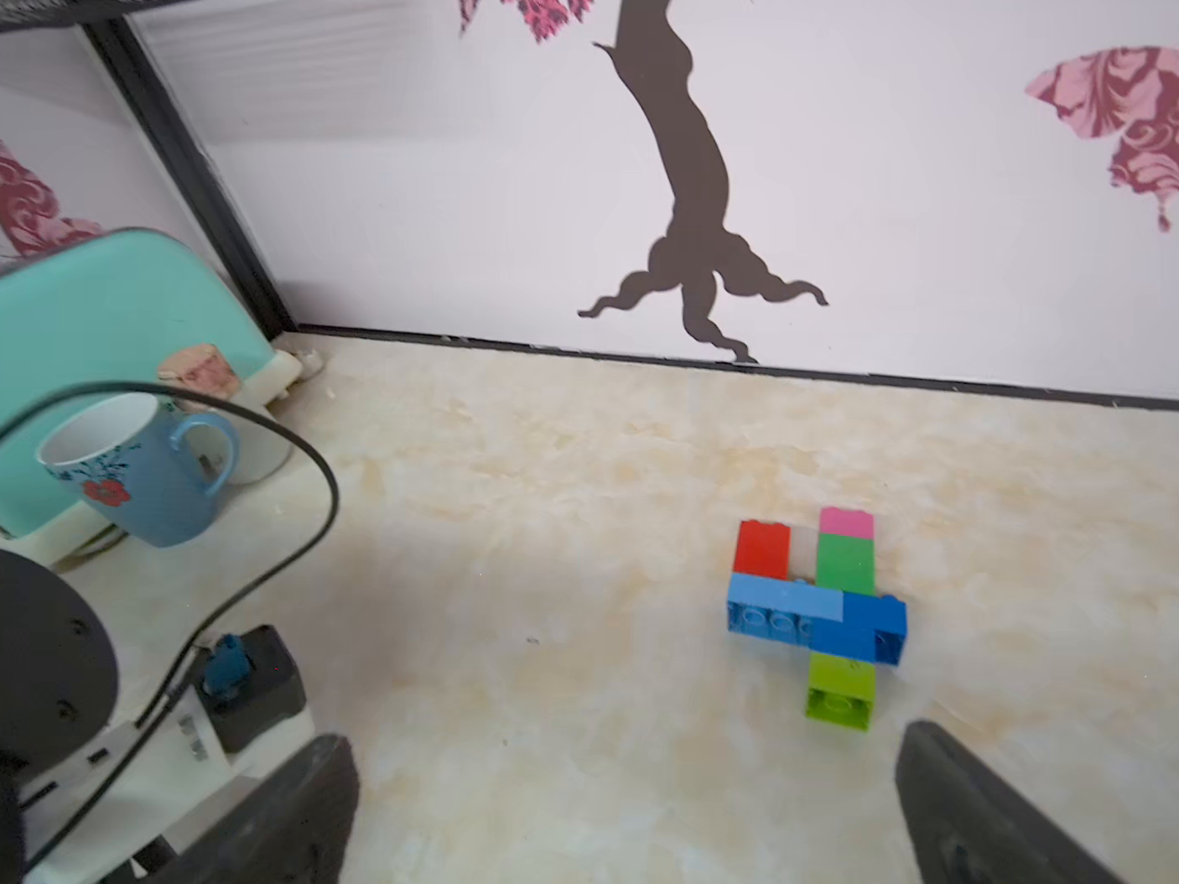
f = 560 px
After a horizontal flip (left swapped with right), which half of the image would the pink brick near <840, 521> be in, right or left? Answer: left
If someone blew on the pink brick near <840, 521> from the side facing away from the middle of the photo, which way would it drift in the image, left or right? Answer: left
